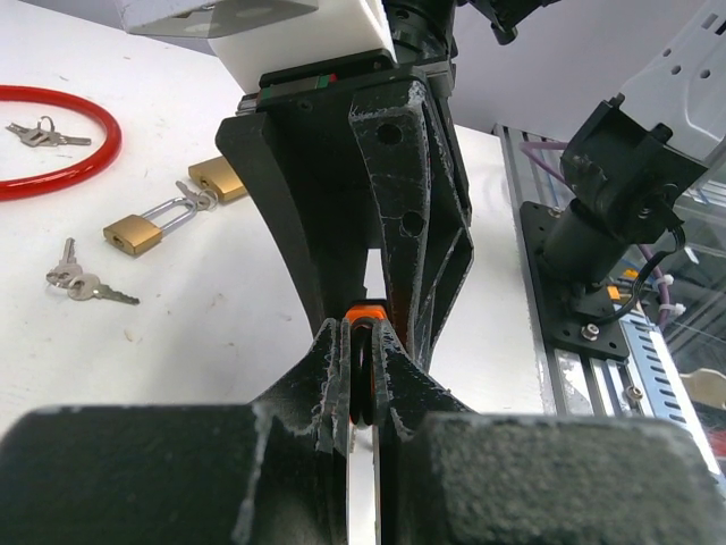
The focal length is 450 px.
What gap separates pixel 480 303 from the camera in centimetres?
36.3

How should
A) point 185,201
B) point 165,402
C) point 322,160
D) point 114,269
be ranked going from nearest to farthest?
point 322,160
point 165,402
point 114,269
point 185,201

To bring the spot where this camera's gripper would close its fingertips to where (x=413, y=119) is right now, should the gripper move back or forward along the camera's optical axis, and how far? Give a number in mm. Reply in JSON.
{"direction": "back", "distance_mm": 20}

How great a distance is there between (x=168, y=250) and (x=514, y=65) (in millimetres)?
510

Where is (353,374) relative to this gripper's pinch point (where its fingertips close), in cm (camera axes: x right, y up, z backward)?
(-0.3, -0.8, 2.9)

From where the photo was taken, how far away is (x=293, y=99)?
0.479 feet

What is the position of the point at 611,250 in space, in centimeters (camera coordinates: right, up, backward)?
(20.7, 2.2, -36.7)

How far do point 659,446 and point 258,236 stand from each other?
346mm

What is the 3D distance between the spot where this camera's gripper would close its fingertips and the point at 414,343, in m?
0.030

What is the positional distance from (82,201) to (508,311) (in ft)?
1.148

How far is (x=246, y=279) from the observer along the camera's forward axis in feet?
1.063

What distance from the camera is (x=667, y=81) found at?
0.971ft

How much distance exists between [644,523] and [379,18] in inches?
5.74

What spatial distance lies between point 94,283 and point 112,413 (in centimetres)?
29.9

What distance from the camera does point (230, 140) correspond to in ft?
0.497

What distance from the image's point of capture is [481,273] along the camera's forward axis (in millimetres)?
392

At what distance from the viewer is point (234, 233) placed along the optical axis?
0.356 metres

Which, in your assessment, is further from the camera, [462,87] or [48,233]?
[462,87]

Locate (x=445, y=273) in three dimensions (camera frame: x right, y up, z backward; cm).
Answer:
(3.7, 0.2, -20.3)

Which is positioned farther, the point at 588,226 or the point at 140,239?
the point at 588,226

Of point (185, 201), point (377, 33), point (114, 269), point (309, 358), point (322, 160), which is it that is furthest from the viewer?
point (185, 201)

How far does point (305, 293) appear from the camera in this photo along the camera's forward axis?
17.9 cm

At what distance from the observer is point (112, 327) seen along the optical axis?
0.895ft

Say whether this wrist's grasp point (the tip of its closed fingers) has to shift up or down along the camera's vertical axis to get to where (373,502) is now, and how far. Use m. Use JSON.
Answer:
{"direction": "down", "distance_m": 0.101}

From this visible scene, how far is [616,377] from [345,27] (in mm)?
328

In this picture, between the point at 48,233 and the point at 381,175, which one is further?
the point at 48,233

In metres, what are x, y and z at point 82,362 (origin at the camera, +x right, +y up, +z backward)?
(-0.162, -0.049, -0.253)
